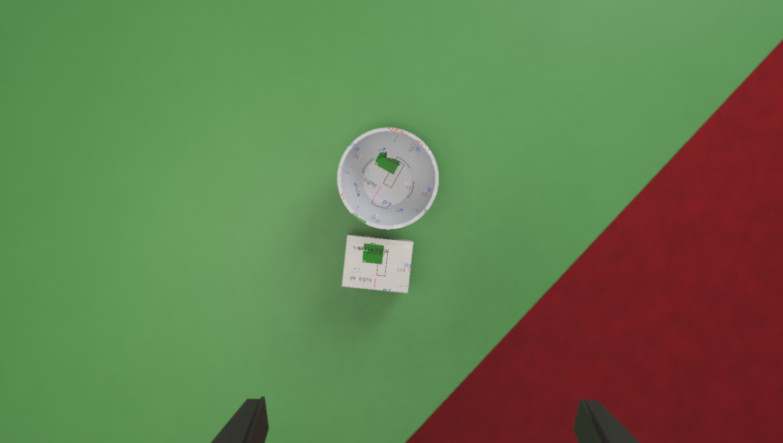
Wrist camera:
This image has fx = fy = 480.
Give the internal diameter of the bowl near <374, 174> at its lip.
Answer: Around 9.4 cm
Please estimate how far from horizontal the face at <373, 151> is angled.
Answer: Around 55 degrees
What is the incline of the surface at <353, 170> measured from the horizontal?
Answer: Around 59 degrees
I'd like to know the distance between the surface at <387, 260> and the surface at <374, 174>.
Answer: Around 9.7 cm
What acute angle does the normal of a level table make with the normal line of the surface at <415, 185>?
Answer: Around 51 degrees
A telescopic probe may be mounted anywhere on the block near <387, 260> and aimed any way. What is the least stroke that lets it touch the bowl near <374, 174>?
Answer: Around 1.1 cm
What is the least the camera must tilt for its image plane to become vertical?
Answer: Around 88 degrees
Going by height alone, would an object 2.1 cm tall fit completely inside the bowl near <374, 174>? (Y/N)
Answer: Y
